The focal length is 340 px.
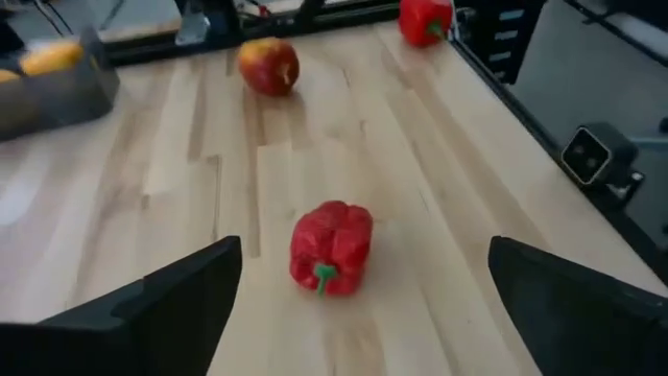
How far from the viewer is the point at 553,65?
6.505 feet

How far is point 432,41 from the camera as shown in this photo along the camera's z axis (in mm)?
535

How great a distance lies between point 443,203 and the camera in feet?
1.11

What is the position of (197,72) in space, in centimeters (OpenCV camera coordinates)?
(-22.8, -19.5, 55.1)

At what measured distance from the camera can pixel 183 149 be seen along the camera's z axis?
1.400ft

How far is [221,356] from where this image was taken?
261 millimetres

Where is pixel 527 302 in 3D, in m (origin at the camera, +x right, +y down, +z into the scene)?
(0.050, 0.029, 0.088)

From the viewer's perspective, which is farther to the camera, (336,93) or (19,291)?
(336,93)

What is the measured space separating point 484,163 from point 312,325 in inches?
9.75

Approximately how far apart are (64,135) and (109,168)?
0.12 m

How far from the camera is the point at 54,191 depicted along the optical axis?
396 mm

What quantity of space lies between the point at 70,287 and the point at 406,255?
31.2 cm

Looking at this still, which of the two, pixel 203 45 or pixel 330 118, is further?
pixel 203 45

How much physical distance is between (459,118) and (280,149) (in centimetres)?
22.6

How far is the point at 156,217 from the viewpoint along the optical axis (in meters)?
0.36

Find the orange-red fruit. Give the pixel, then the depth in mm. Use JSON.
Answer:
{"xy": [268, 66], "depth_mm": 439}

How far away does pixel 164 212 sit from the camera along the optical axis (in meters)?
0.36

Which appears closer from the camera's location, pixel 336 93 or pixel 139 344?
pixel 139 344
